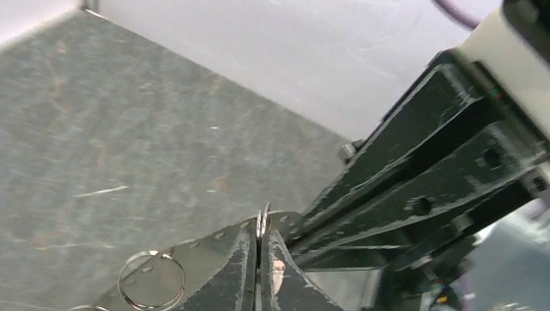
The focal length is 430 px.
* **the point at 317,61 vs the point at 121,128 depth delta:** 140 mm.
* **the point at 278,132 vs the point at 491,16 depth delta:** 614 mm.
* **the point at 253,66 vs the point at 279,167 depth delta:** 147 mm.
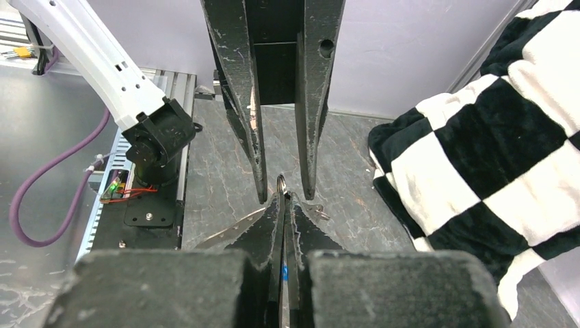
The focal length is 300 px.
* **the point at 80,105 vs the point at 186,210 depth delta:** 79 mm.
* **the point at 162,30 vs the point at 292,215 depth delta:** 519 mm.
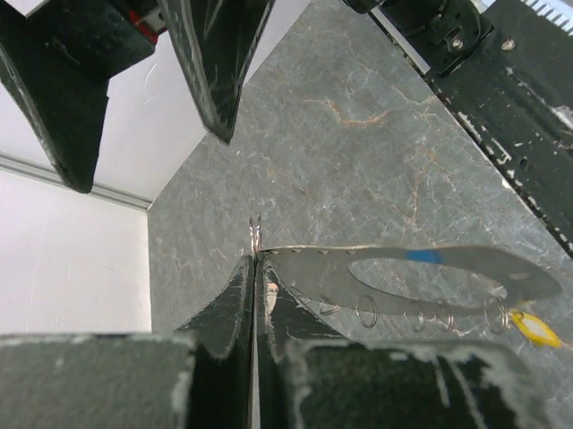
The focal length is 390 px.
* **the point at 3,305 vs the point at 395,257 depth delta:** 242 mm.
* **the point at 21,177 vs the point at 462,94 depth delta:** 419 mm.
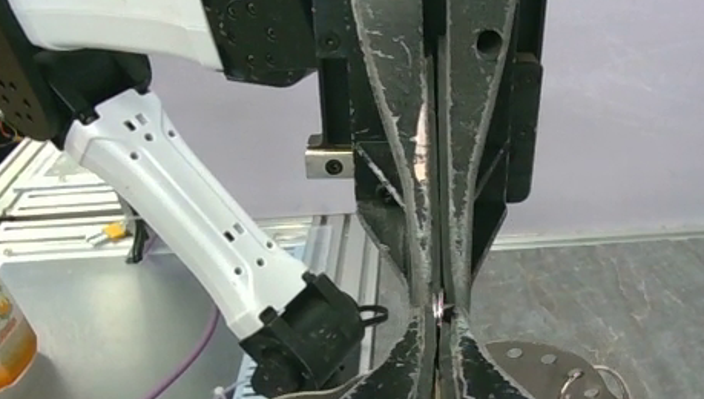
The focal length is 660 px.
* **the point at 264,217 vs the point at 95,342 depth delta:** 156 mm.
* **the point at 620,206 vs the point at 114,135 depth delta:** 320 mm.
